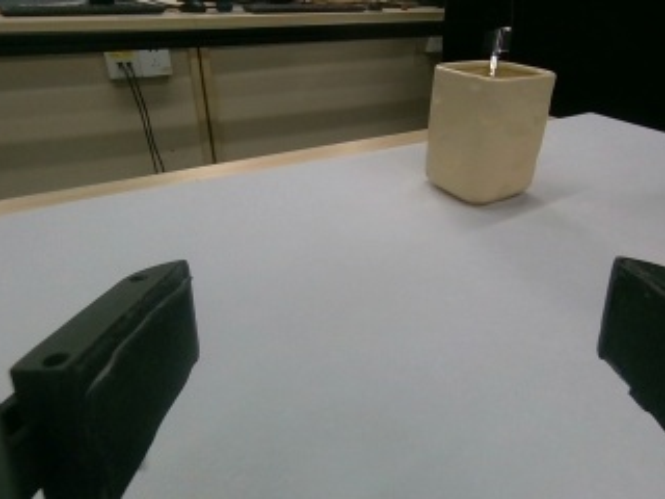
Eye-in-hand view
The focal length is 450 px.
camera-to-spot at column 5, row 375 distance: 23 cm.
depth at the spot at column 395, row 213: 39 cm.
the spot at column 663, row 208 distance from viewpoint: 39 cm.
